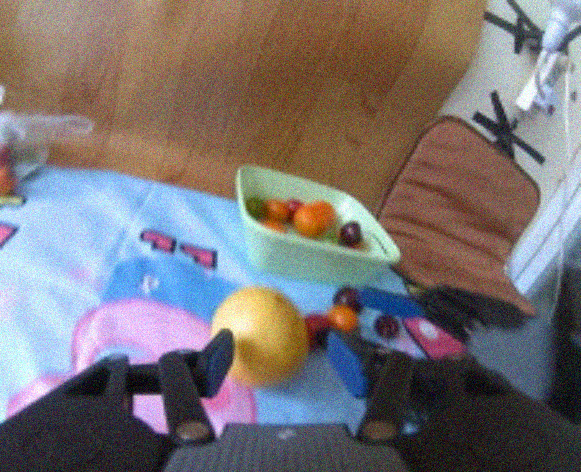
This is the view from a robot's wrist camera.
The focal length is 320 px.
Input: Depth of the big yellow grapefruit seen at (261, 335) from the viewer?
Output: 170 mm.
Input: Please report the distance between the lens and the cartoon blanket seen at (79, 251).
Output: 228 mm.
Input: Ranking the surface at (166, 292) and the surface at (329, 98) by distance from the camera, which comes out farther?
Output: The surface at (329, 98).
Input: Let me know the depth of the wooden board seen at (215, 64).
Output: 345 mm.
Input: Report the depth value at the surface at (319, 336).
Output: 227 mm.
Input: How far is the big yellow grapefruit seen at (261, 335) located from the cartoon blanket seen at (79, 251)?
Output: 181 mm.
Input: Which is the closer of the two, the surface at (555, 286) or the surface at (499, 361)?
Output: The surface at (499, 361).
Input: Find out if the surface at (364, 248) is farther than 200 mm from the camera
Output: Yep.
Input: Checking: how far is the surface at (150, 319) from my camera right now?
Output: 204 mm.
